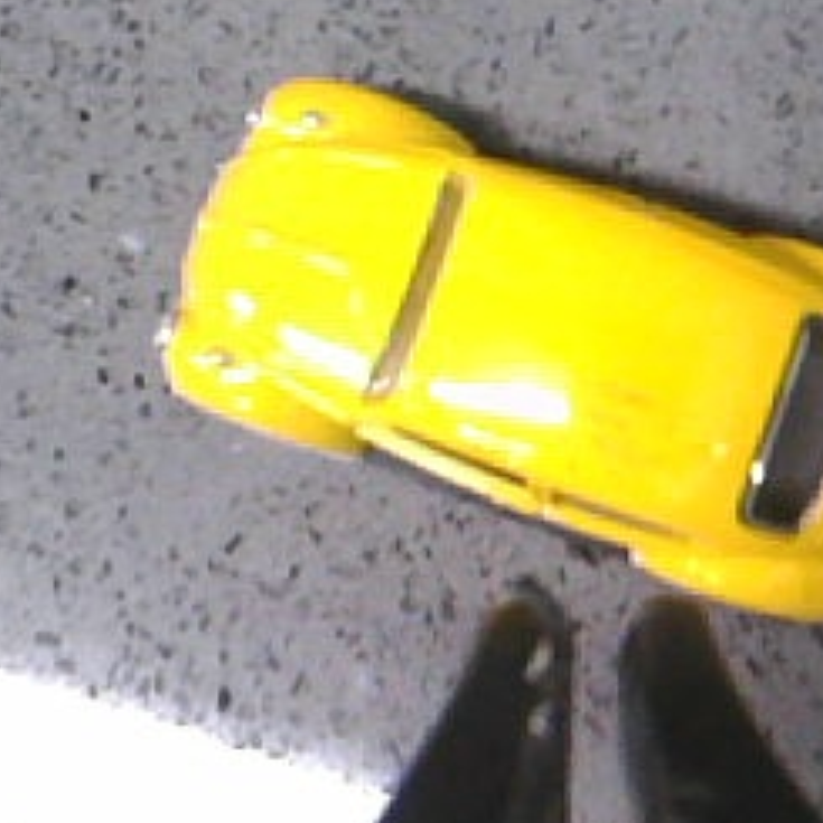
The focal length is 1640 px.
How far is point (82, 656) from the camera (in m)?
0.233
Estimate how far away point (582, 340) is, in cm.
19.9
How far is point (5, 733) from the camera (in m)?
0.232
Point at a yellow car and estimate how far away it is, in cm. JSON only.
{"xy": [717, 401], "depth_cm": 19.7}
